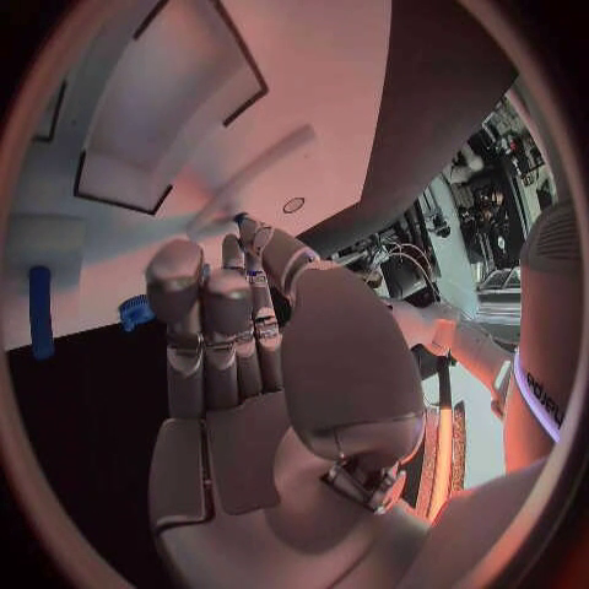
**What's the range from the camera to the spot at pixel (341, 144)?**
3.8 inches

**What's the range from the camera to the spot at pixel (285, 152)?**
3.4 inches

**What's the range from the camera to the spot at pixel (302, 173)?**
4.4 inches

**What's the range from the camera to the spot at pixel (315, 214)?**
7.5 inches

**What's the range from the camera to the spot at pixel (204, 155)?**
2.4 inches

**What's the range from the camera to the spot at pixel (404, 284)?**
44.0 inches

